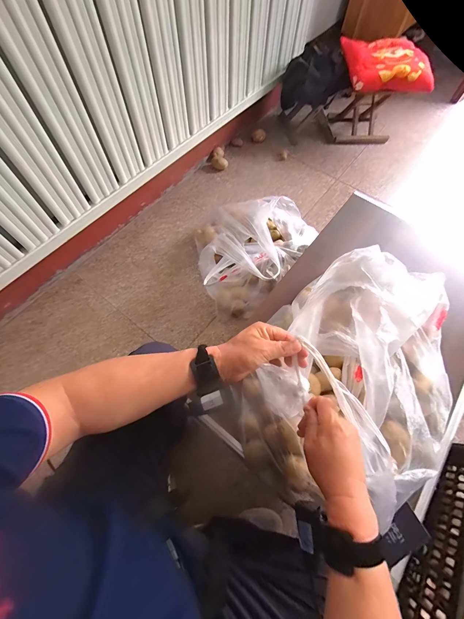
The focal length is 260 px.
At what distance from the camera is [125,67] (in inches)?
30.85

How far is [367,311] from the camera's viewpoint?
0.45 m

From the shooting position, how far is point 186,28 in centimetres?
85.1

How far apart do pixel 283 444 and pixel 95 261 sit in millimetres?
999

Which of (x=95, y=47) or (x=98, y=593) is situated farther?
(x=95, y=47)

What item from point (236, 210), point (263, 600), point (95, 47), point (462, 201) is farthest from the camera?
point (462, 201)

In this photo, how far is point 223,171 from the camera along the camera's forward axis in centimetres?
131.1

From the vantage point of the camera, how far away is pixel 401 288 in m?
0.46

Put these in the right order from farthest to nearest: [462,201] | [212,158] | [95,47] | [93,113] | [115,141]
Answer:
1. [462,201]
2. [212,158]
3. [115,141]
4. [93,113]
5. [95,47]

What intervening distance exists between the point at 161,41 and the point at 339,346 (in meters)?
1.05

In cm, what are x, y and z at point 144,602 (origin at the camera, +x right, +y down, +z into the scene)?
(-8.5, 28.5, 25.4)

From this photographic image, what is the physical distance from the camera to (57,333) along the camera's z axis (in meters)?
0.96

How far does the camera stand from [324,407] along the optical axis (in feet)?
1.24

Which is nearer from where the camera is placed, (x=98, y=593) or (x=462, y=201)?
(x=98, y=593)

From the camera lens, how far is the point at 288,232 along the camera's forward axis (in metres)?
1.05

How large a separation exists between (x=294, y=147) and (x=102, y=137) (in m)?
1.01

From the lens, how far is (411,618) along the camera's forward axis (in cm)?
54.1

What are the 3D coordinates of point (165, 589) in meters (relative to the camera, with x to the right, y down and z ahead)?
(-0.071, 0.300, 0.278)

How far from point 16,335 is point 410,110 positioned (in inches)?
93.28

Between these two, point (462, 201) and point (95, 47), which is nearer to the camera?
point (95, 47)

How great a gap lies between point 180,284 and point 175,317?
0.462 ft

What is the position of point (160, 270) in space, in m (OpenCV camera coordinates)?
(-0.296, -0.162, 1.077)

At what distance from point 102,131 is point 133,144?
11.5 centimetres
